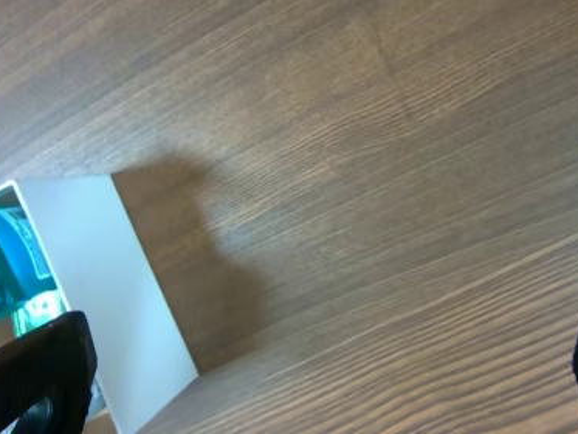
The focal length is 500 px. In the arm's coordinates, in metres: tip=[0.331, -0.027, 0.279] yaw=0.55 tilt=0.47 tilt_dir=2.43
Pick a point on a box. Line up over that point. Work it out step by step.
Box: pixel (81, 223)
Going straight down, the gripper lands at: (408, 207)
Offset right in the image ≈ -0.232 m
Offset up in the image ≈ -0.011 m
Image right, in the arm's axes = (cos(yaw), sin(yaw)) = (cos(0.55), sin(0.55)) = (0.853, 0.523)
Image up, in the arm's axes = (-sin(yaw), cos(yaw)) = (-0.523, 0.853)
Move = offset right × image right + offset up × image up = -0.232 × (0.853, 0.523) + (-0.011) × (-0.523, 0.853) = (-0.192, -0.131) m
New position = tip + move = (0.331, -0.027) + (-0.192, -0.131) = (0.139, -0.158) m
Distance to move = √((-0.192)² + (-0.131)²) = 0.232 m
Lined up before the move (within 0.02 m)? 0.232 ≥ 0.02, so no
